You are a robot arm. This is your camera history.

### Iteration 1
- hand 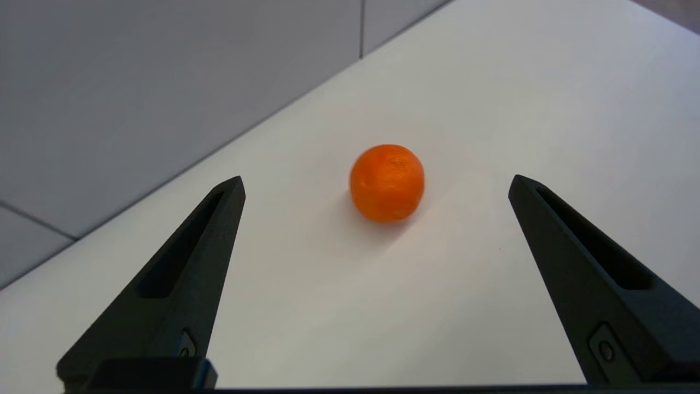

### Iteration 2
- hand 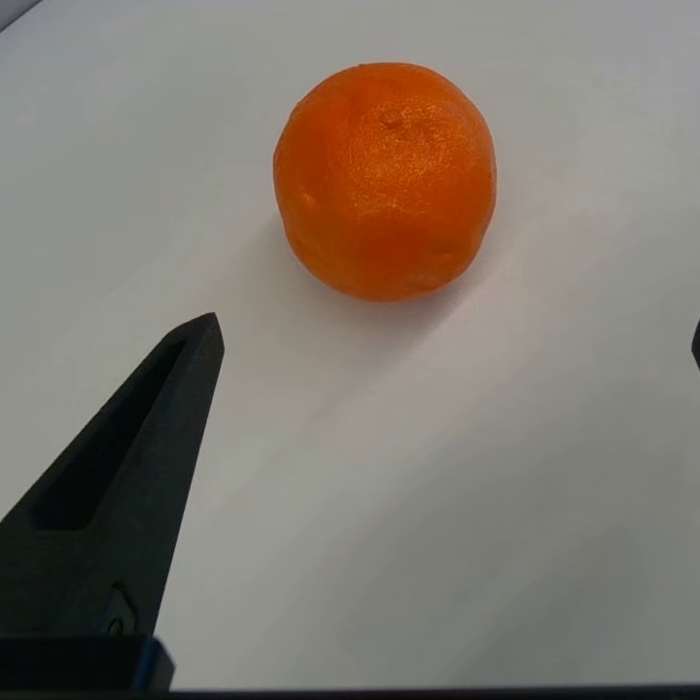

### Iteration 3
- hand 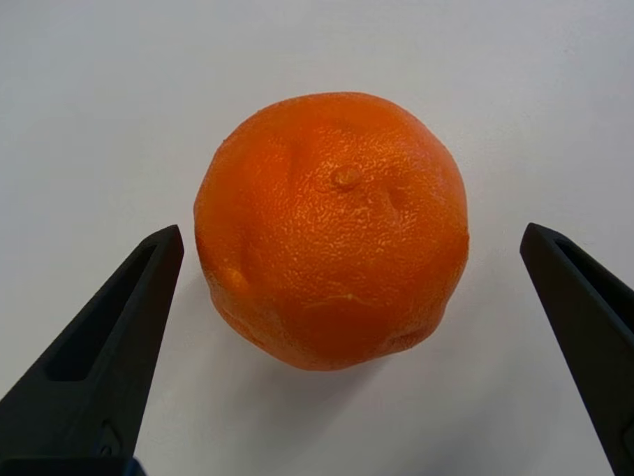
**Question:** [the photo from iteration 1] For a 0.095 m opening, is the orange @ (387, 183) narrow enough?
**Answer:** yes

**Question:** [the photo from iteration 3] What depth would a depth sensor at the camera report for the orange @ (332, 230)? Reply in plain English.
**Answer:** Its depth is about 0.095 m.

